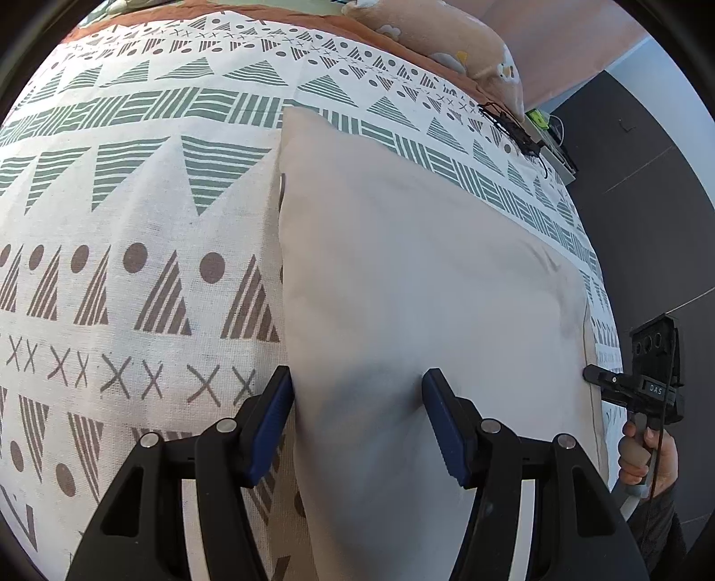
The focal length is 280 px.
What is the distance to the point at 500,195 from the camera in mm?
288

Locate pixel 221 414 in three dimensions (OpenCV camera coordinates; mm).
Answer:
(-58, 49, 103)

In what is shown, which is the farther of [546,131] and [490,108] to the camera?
[546,131]

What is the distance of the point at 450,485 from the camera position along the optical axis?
11.9 centimetres

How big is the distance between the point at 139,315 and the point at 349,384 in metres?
0.10

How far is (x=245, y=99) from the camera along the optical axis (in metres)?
0.17

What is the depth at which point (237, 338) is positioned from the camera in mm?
117

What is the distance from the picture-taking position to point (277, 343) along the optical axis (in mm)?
126

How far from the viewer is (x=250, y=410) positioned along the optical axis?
0.273 feet

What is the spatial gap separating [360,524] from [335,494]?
0.02 meters

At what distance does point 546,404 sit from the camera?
0.18 meters

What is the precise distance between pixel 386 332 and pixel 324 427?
0.05m

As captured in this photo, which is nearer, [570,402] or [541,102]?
[570,402]

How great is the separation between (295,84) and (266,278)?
0.719ft

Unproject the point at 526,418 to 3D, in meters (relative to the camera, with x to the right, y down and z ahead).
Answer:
(0.128, 0.087, 0.164)

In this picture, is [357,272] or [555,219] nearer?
[357,272]

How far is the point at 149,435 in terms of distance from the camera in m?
0.06

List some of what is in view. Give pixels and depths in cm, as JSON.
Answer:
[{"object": "beige garment", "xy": [416, 286], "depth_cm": 15.6}, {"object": "patterned bedspread", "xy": [134, 215], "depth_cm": 10.7}]
